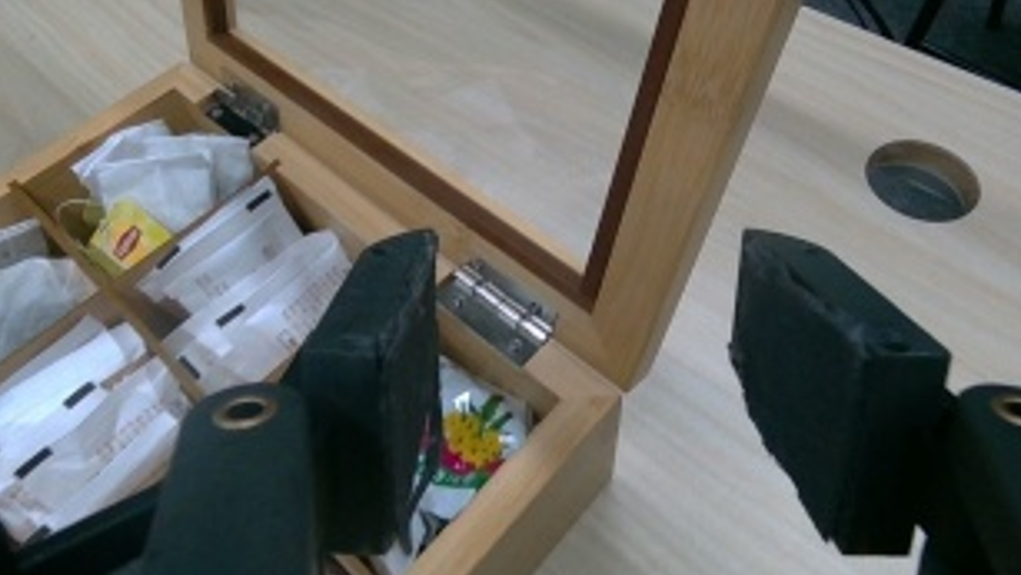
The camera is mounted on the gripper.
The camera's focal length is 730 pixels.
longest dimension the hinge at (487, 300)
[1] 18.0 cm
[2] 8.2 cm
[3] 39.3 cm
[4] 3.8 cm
4
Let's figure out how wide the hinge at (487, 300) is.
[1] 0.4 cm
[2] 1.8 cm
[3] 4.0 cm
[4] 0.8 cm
2
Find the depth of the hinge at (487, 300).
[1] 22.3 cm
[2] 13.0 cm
1
